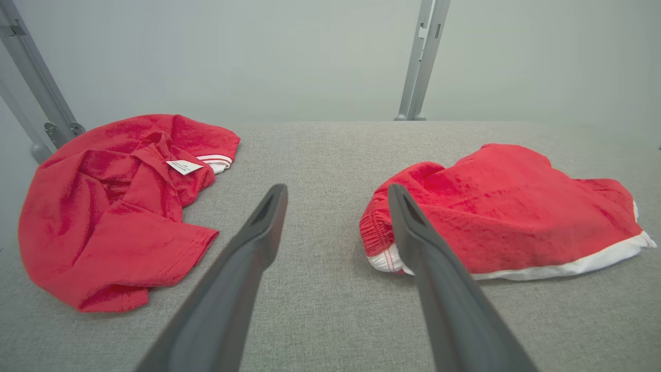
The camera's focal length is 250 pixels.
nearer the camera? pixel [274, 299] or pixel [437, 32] Pixel [274, 299].
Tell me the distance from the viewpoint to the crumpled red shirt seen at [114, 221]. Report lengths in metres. Roughly 0.217 m.
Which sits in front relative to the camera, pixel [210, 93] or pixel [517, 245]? Pixel [517, 245].
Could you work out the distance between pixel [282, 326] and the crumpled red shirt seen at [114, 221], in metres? Roughly 0.174 m.
